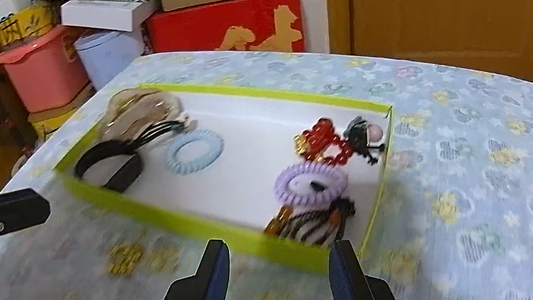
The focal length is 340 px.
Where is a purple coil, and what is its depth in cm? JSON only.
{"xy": [330, 174], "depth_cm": 26.0}
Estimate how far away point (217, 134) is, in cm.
32.6
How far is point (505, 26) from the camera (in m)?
0.916
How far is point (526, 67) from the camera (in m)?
1.017
